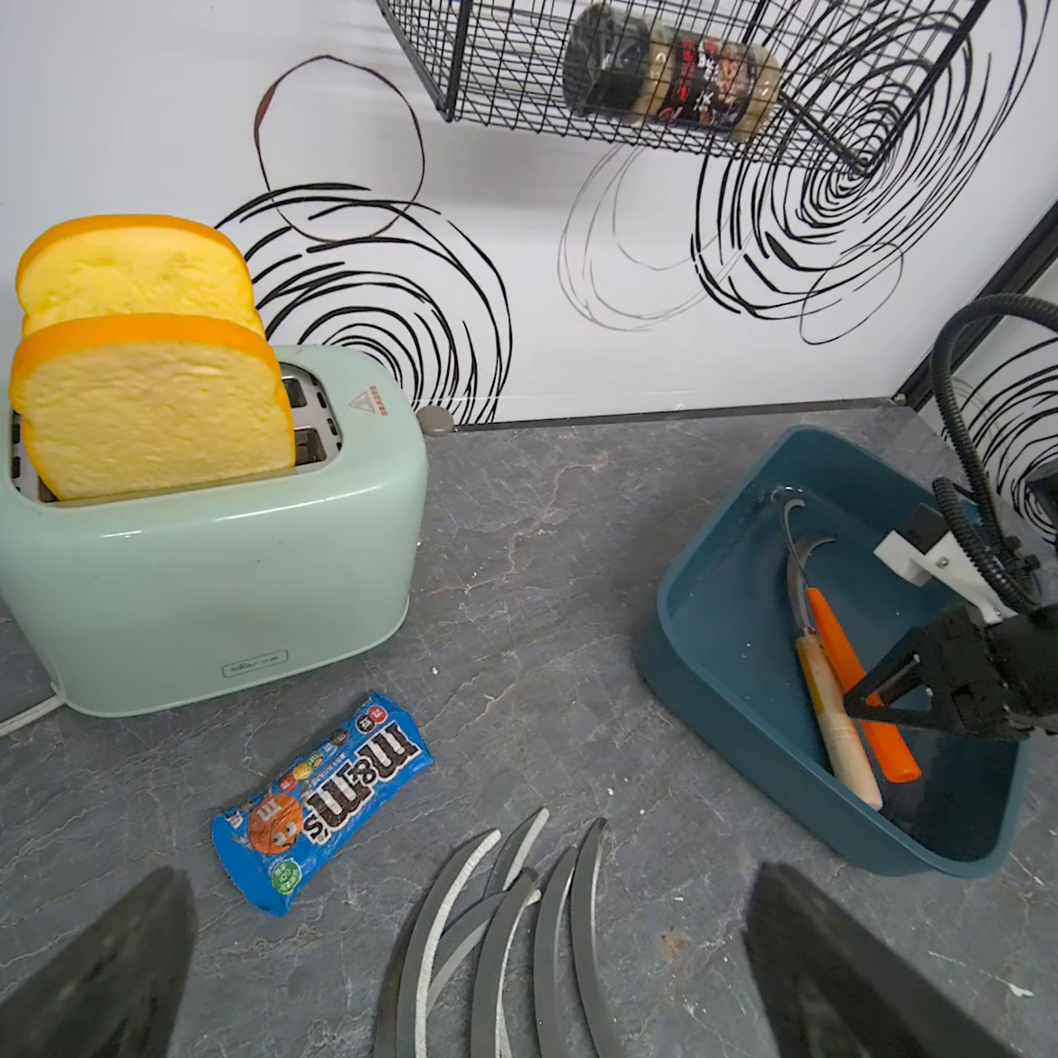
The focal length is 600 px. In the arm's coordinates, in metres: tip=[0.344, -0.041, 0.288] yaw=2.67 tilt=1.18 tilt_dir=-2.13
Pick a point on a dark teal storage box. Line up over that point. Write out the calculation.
Dark teal storage box: pixel (962, 834)
Spot straight below the gripper: (357, 1030)
Gap right in the image ~ 0.369 m
Gap up in the image ~ 0.094 m
Image right, in the arm's axes = (cos(yaw), sin(yaw)) = (cos(2.67), sin(2.67)) = (-0.891, 0.454)
Image up, in the arm's axes = (-sin(yaw), cos(yaw)) = (-0.454, -0.891)
Move = gap right * image right + gap up * image up = 0.369 * (-0.891, 0.454) + 0.094 * (-0.454, -0.891) = (-0.371, 0.084) m
Target = tip + move = (0.344, -0.041) + (-0.371, 0.084) = (-0.027, 0.043) m
Distance to move = sqrt((-0.371)**2 + 0.084**2) = 0.380 m
Lined up before the move (within 0.02 m)? 0.380 >= 0.02, so no
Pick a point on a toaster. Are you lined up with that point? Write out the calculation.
Toaster: pixel (176, 597)
Spot straight below the gripper: (357, 1030)
Gap right in the image ~ -0.113 m
Gap up in the image ~ 0.152 m
Image right, in the arm's axes = (cos(yaw), sin(yaw)) = (cos(2.67), sin(2.67)) = (-0.891, 0.454)
Image up, in the arm's axes = (-sin(yaw), cos(yaw)) = (-0.454, -0.891)
Move = gap right * image right + gap up * image up = -0.113 * (-0.891, 0.454) + 0.152 * (-0.454, -0.891) = (0.032, -0.187) m
Target = tip + move = (0.344, -0.041) + (0.032, -0.187) = (0.376, -0.228) m
Distance to move = sqrt(0.032**2 + (-0.187)**2) = 0.190 m
Lined up (within 0.02 m)? 0.190 >= 0.02, so no
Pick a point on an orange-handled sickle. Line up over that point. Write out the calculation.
Orange-handled sickle: pixel (901, 770)
Spot straight below the gripper: (357, 1030)
Gap right in the image ~ 0.350 m
Gap up in the image ~ 0.132 m
Image right, in the arm's axes = (cos(yaw), sin(yaw)) = (cos(2.67), sin(2.67)) = (-0.891, 0.454)
Image up, in the arm's axes = (-sin(yaw), cos(yaw)) = (-0.454, -0.891)
Move = gap right * image right + gap up * image up = 0.350 * (-0.891, 0.454) + 0.132 * (-0.454, -0.891) = (-0.372, 0.041) m
Target = tip + move = (0.344, -0.041) + (-0.372, 0.041) = (-0.028, 0.000) m
Distance to move = sqrt((-0.372)**2 + 0.041**2) = 0.374 m
Lined up before the move (within 0.02 m)? 0.374 >= 0.02, so no
